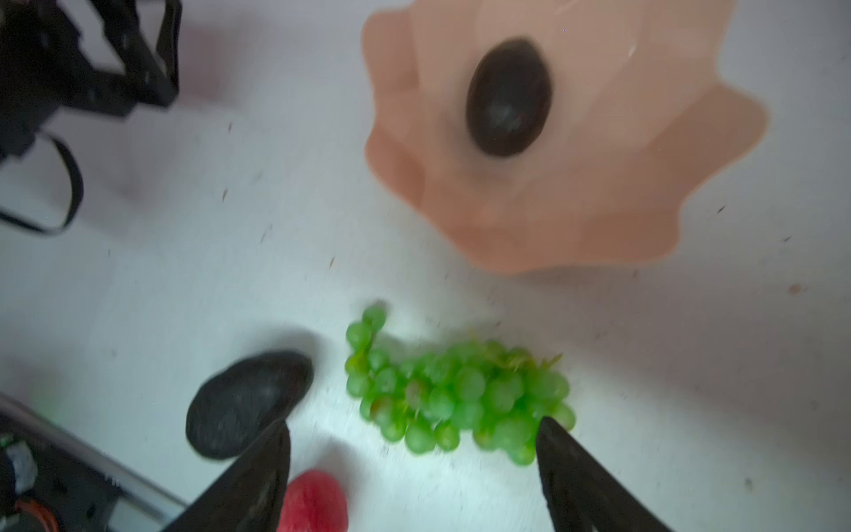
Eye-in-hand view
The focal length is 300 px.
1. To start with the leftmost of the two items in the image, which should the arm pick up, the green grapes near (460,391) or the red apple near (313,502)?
The red apple.
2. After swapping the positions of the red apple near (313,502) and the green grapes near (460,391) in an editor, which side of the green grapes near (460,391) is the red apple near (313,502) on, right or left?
Right.
